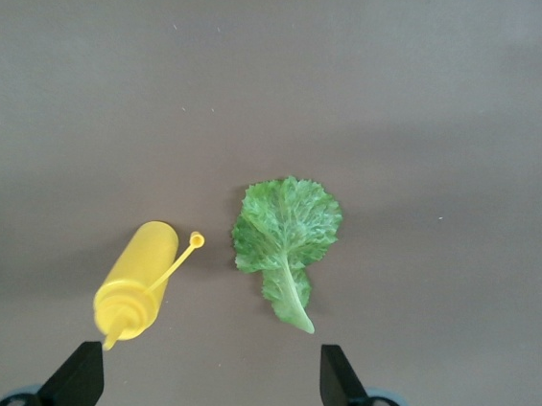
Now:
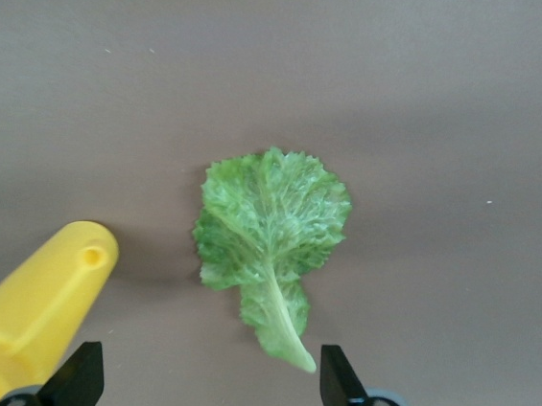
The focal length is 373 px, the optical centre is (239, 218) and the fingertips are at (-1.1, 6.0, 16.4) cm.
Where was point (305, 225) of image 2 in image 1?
[310, 229]
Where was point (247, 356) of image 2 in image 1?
[264, 324]
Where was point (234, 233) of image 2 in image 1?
[261, 233]
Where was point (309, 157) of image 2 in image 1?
[314, 183]
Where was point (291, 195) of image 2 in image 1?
[301, 209]
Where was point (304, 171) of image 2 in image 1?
[310, 193]
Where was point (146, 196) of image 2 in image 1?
[200, 206]
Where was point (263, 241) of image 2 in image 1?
[281, 239]
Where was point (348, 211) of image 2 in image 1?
[340, 221]
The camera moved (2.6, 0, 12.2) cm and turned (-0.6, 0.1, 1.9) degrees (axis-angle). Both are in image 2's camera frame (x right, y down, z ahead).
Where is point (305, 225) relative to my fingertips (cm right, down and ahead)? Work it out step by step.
Same point in image 1: (310, 229)
Lens distortion: small
Without the rotation = (310, 229) rotated by (0.6, -0.1, -1.9) degrees = (310, 223)
Parallax in x = 310 - 305 = 5 px, too small to triangulate
Depth by eye ≈ 27.1 cm
Right of the camera = (x - centre x) * depth / focal length = (305 - 239) * 27.1 / 373 = 4.8 cm
Down from the camera = (y - centre y) * depth / focal length = (225 - 218) * 27.1 / 373 = 0.5 cm
From the fingertips = (right, down, depth) - fingertips = (4.8, 0.5, 27.1) - (-1.1, 6.0, 16.4) = (5.9, -5.5, 10.7) cm
Between the fingers? no
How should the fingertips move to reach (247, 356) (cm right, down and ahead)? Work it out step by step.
Same point in image 1: (264, 324)
Lens distortion: small
Without the rotation = (264, 324) rotated by (0.6, -0.1, -1.9) degrees = (267, 319)
Parallax in y = 319 - 356 = -37 px
Pixels from centre = 319 - 218 = 101 px
Depth = (focal length * move down - pixels from centre * move ahead) / parallax = (373 * 0 - 101 * 12.2) / (-37) = (0 - 1232.2) / (-37) = -1232.2 / (-37) = 33.3 cm
Right of the camera ≈ 0.8 cm
Down from the camera ≈ 12.5 cm
From the fingertips = (right, down, depth) - fingertips = (0.8, 12.5, 33.3) - (-1.1, 6.0, 16.4) = (1.9, 6.5, 16.9) cm
Between the fingers? no
